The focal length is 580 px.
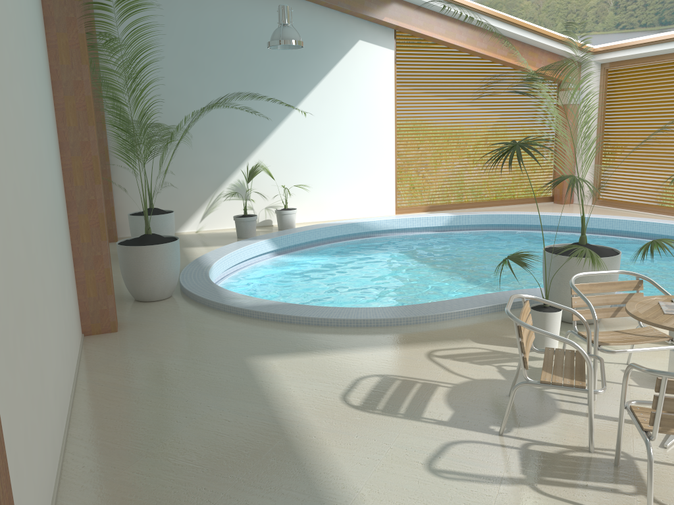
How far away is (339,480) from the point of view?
3018 mm

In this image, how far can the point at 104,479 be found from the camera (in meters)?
3.09

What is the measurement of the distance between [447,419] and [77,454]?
2.19m

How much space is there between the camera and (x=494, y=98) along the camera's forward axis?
12894mm

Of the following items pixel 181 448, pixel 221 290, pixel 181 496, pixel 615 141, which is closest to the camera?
pixel 181 496

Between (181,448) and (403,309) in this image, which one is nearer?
(181,448)

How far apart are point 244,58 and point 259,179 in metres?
2.17

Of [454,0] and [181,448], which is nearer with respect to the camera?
[181,448]

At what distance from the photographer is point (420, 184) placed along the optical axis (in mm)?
19466

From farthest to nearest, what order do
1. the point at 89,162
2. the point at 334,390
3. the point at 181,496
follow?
the point at 89,162 > the point at 334,390 > the point at 181,496

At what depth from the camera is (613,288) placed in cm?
413

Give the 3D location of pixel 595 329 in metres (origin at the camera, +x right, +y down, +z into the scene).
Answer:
(1.66, 0.50, 3.75)

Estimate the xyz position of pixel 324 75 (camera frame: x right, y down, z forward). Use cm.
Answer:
(-23, -334, 1102)

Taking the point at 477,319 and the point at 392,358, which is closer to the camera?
the point at 392,358

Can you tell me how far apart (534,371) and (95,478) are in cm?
299

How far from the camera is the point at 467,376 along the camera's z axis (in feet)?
13.9

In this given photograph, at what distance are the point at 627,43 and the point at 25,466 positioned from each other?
12.3m

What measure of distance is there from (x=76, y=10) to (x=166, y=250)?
8.02ft

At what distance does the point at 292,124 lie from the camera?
1098 centimetres

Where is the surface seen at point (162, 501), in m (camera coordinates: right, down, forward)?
(-0.86, 1.23, 2.88)

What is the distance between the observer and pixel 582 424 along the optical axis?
351 cm

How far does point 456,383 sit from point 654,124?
988cm

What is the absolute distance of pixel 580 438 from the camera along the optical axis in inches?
132
